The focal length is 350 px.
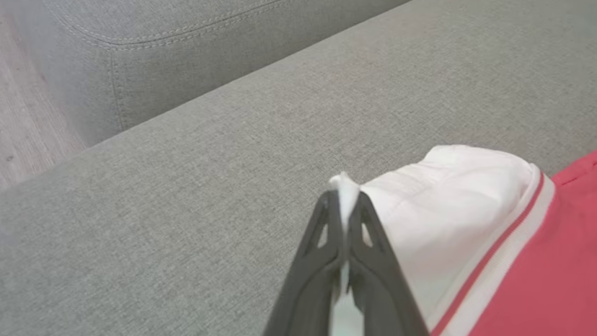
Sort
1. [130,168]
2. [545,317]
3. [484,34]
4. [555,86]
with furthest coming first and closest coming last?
[484,34], [555,86], [130,168], [545,317]

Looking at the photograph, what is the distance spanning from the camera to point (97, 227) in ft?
0.661

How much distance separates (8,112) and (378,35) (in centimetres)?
74.2

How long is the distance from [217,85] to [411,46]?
20.9 cm

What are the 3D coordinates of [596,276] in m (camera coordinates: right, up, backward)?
(0.165, -0.061, -0.172)

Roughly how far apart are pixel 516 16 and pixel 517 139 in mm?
183

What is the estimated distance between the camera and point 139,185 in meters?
0.217

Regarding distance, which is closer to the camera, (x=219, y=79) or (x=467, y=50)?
(x=467, y=50)

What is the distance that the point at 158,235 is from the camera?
0.645 ft

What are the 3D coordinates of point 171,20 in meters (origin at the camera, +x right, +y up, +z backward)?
(-0.122, 0.143, -0.358)

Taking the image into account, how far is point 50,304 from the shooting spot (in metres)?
0.178

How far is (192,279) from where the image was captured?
7.14 inches

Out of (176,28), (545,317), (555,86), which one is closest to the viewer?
(545,317)

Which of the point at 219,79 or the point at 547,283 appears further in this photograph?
the point at 219,79

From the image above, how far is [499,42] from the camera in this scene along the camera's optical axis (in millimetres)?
302

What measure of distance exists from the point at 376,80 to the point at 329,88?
38 millimetres

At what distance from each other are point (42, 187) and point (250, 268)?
142 mm

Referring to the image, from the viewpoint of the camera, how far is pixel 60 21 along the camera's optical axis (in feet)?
1.187

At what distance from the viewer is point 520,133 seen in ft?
0.772

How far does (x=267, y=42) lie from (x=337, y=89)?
6.95 inches

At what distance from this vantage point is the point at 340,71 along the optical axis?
0.916 ft

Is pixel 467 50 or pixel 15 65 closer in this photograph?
pixel 467 50

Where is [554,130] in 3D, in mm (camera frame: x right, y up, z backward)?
(189, 28, -238)
